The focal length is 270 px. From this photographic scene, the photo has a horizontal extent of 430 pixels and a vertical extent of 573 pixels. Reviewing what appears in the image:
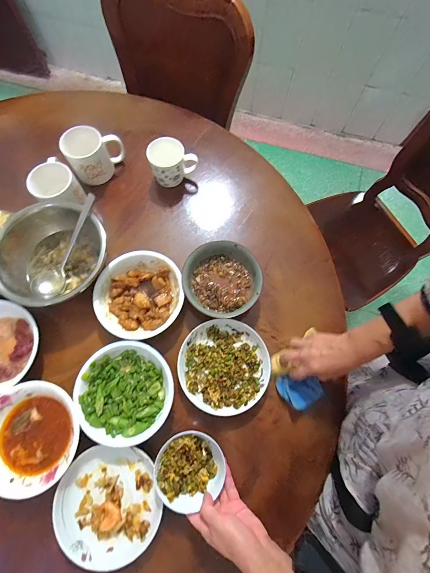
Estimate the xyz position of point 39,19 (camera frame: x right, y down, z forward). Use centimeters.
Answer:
(-111.6, -170.1, 174.4)

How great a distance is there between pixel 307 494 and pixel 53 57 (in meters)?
2.766

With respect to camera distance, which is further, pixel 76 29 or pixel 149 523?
pixel 76 29

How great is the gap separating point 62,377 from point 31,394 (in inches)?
2.44

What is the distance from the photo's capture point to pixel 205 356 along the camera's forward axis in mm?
549

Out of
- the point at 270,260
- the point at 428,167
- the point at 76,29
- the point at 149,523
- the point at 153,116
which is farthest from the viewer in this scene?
the point at 76,29

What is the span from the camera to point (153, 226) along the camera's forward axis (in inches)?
27.05

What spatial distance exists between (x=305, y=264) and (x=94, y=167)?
54.5 centimetres

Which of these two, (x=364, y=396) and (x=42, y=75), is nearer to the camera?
(x=364, y=396)

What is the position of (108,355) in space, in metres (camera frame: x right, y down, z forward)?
(-0.205, 0.133, 0.527)

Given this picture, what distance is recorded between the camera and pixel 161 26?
0.797 m

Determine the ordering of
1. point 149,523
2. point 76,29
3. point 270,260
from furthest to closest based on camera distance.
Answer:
point 76,29, point 270,260, point 149,523

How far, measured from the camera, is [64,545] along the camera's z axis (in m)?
0.441

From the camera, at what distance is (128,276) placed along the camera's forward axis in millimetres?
578

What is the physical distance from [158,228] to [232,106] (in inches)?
19.89

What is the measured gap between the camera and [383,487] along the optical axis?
0.314 metres

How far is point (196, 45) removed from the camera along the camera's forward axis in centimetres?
79.9

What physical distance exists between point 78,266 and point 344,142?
7.510 ft

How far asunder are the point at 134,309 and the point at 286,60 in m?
2.014

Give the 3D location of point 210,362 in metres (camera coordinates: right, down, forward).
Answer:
(-0.009, 0.151, 0.547)

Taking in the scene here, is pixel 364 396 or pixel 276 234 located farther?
pixel 276 234

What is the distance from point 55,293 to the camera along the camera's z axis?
0.578 m

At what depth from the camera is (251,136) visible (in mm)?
1999
